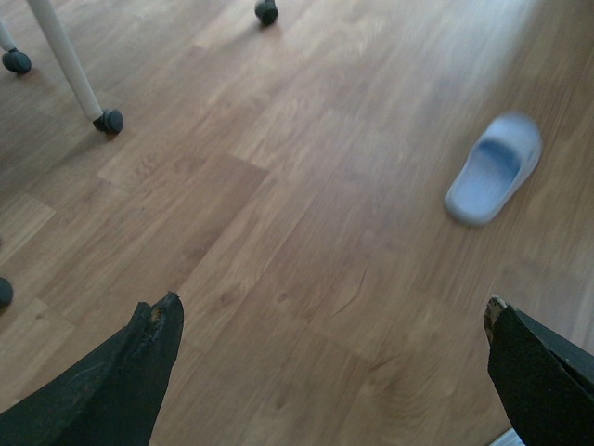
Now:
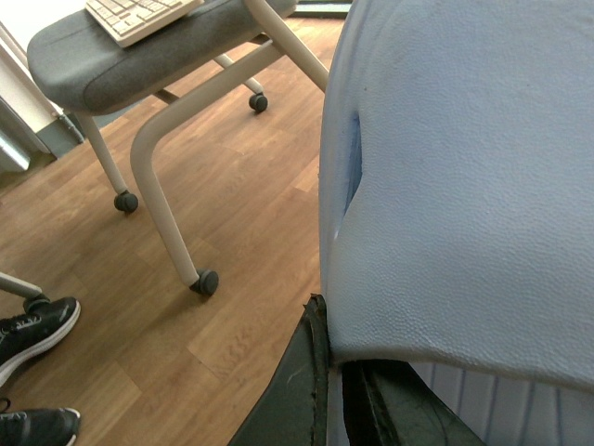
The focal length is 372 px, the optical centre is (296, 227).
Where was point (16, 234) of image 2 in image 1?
out of view
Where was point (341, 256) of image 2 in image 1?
moved
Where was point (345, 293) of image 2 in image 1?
moved
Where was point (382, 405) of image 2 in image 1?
on the gripper
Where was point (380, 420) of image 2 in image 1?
on the gripper
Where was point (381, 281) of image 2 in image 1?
moved
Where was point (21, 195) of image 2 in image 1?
out of view
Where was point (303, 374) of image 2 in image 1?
on the gripper
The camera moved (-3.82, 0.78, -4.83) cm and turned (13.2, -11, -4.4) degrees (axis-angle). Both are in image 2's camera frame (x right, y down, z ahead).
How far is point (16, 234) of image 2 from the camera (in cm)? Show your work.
Match in image 1: out of view, so can't triangulate
Depth by eye ≈ 113.4 cm
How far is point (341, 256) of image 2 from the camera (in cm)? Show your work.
Match in image 1: it moved, so can't triangulate
Depth by eye ≈ 8.2 cm
